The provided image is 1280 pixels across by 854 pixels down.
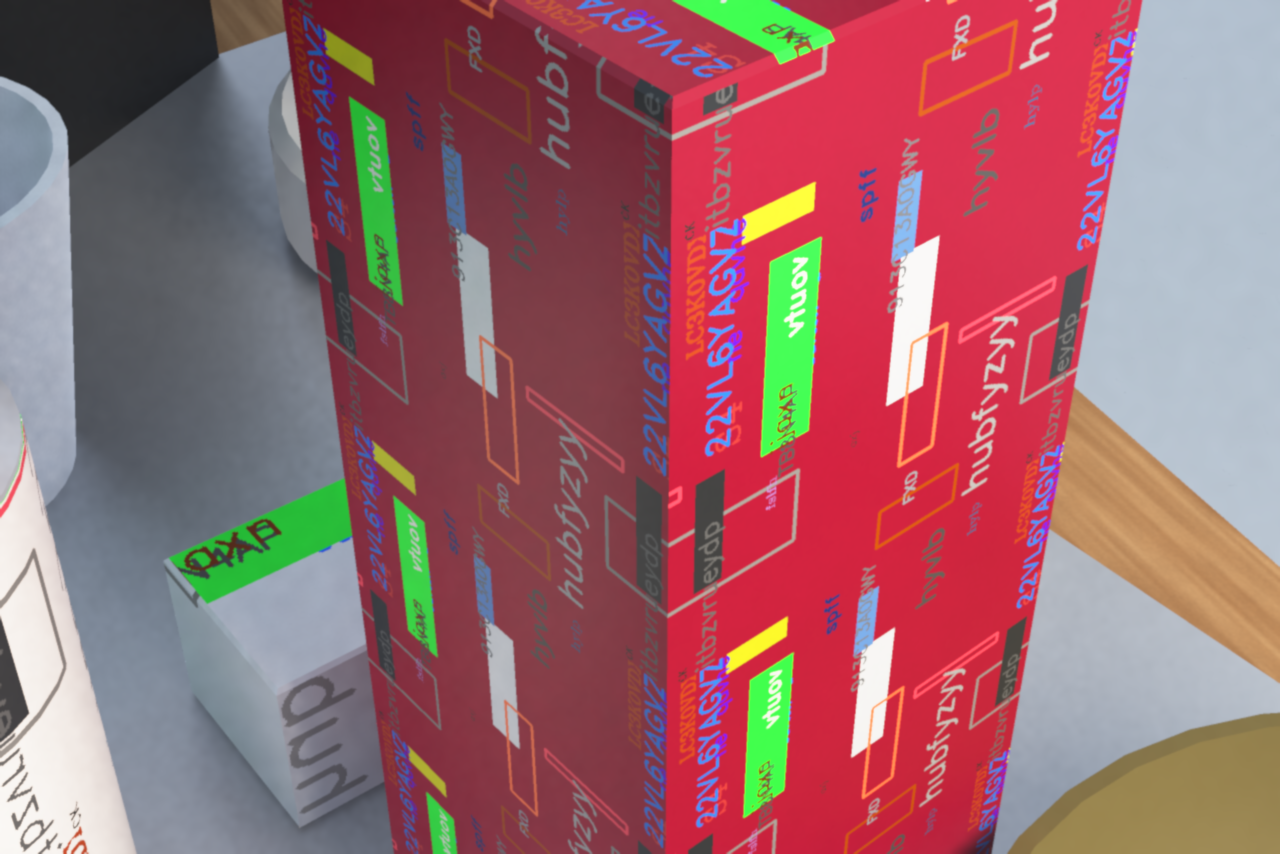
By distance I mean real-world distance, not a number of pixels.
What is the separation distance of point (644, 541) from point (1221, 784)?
5.98 inches

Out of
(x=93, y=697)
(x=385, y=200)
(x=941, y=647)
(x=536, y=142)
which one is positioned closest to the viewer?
(x=536, y=142)

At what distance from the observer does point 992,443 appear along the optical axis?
0.243m

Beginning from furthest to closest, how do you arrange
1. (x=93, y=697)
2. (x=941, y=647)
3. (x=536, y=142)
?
(x=93, y=697), (x=941, y=647), (x=536, y=142)

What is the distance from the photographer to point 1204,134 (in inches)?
92.17

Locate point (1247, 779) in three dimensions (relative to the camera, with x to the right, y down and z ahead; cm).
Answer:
(10.2, 5.9, 31.8)

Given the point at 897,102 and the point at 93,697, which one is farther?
the point at 93,697

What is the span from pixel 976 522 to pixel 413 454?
7.5cm

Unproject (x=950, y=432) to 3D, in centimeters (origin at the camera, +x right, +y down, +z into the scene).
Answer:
(3.8, 0.1, 23.5)

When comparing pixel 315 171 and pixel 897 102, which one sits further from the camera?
pixel 315 171

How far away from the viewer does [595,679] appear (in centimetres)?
23.4

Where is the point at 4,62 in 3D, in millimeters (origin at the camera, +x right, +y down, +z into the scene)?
(-169, -97, 504)

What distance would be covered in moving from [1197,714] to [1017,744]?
0.038 metres

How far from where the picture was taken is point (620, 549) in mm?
215

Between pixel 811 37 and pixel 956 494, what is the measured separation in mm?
81

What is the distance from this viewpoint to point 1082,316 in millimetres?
243

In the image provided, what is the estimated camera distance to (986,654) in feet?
0.895

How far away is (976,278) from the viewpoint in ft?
0.727

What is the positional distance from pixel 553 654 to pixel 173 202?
0.322 m

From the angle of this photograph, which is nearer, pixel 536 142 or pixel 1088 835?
pixel 536 142

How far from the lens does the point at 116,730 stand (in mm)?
373

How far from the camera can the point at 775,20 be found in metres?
0.185

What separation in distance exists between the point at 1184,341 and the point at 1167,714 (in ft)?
5.583
